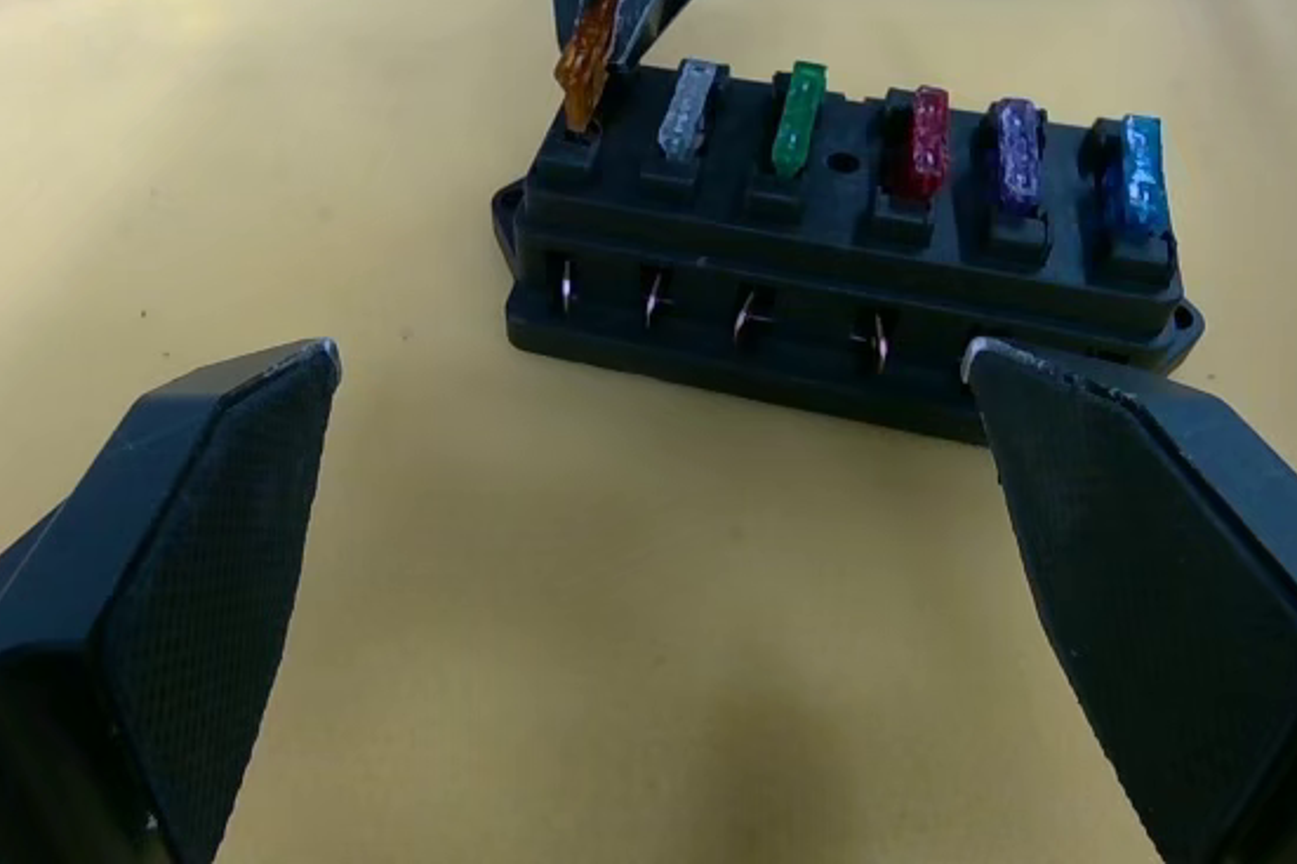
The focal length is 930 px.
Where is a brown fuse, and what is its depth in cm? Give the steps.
Location: (587, 62)
Edges: (572, 130), (592, 2)
Size in pixels = sqrt((592 - 572)**2 + (130 - 2)**2) = 130 px
Physical size ~ 1.8 cm
Depth = focal length * physical size / size in pixels = 930 * 1.8 / 130 = 12.9 cm
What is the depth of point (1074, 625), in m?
0.08
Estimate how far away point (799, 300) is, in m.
0.13
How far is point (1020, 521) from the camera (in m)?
0.09
